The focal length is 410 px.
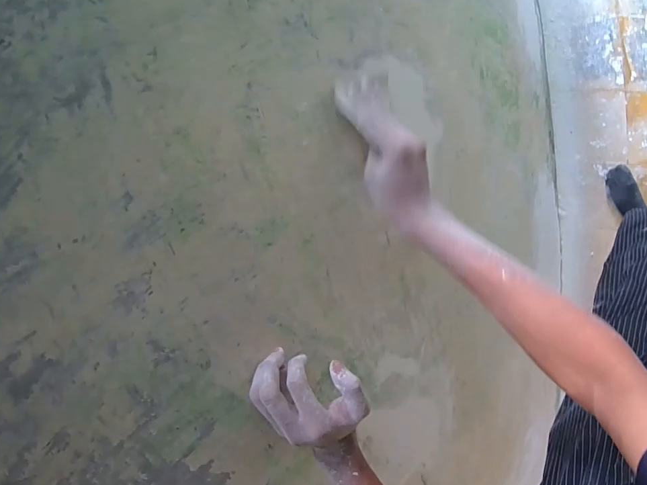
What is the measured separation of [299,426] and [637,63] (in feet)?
3.412

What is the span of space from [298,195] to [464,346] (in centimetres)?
44.3

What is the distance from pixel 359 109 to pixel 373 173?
2.79 inches

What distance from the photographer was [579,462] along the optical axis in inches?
16.45

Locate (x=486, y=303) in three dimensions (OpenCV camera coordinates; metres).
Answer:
(0.149, 0.056, 0.356)

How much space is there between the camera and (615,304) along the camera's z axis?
68.4 cm

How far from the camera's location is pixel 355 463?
1.232 ft

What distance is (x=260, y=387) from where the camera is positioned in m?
0.332

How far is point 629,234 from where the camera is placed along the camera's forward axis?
82.7 centimetres

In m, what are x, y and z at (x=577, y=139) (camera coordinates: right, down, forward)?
(0.654, -0.297, 0.928)

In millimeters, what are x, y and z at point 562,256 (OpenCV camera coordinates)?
(720, 31, 1105)

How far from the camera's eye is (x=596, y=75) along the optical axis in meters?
0.808

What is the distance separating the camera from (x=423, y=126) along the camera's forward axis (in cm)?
52.0

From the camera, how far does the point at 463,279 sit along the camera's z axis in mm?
371

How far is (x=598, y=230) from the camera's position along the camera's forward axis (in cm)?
99.9
